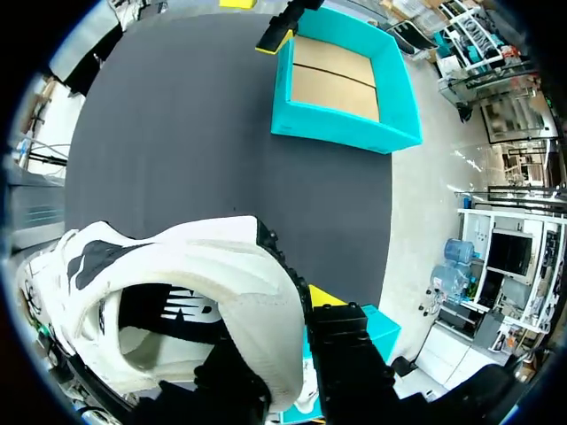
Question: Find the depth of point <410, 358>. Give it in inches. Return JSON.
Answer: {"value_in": 72.9}

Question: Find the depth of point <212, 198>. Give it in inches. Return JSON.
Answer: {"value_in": 13.5}

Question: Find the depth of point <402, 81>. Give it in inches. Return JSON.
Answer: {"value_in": 12.3}

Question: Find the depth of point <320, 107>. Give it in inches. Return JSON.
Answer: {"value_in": 9.6}

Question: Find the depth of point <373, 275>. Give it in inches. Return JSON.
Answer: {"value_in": 18.2}

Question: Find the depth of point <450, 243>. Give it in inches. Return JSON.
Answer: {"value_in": 66.1}

